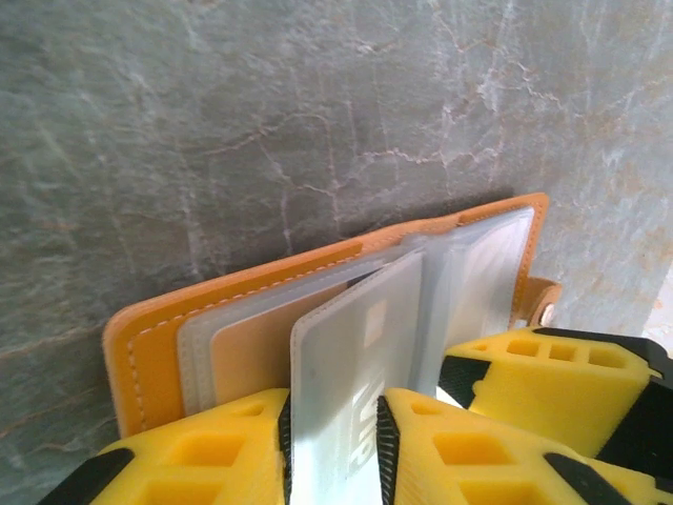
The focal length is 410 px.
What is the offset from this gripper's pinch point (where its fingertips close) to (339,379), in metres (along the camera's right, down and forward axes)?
(0.001, -0.004, 0.008)

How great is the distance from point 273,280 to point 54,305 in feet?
0.125

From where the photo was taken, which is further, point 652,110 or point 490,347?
point 652,110

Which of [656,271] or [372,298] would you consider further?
[656,271]

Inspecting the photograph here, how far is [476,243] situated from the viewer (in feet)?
0.419

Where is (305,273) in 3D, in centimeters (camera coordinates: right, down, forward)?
(-0.6, 0.4, 9.0)

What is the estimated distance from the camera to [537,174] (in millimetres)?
167

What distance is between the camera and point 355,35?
8.7 centimetres

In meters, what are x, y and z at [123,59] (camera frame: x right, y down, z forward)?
(-0.031, -0.029, 0.061)

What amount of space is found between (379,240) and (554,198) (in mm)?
122

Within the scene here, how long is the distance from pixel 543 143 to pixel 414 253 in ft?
0.296

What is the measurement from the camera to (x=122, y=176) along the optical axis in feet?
0.218

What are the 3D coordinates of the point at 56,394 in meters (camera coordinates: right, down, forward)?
(-0.048, 0.024, 0.071)

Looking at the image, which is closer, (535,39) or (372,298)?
(372,298)

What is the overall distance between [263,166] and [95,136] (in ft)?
0.100

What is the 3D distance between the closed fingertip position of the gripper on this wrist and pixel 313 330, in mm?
20

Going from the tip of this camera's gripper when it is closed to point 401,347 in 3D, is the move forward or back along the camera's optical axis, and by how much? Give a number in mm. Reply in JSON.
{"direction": "forward", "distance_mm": 28}

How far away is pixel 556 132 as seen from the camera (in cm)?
16.6

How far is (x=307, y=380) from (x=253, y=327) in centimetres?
1.8

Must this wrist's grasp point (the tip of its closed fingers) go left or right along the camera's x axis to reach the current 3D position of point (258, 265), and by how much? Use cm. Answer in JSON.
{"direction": "left", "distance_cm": 1.7}

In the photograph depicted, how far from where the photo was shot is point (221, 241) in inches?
3.24

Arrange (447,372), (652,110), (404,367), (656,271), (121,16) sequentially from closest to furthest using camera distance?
(121,16)
(404,367)
(447,372)
(652,110)
(656,271)

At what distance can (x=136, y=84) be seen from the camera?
0.064 m

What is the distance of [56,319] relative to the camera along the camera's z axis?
0.219ft

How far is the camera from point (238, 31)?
2.79 inches

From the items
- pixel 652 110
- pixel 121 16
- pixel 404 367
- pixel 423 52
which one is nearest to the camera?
pixel 121 16

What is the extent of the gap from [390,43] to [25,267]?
0.084 m
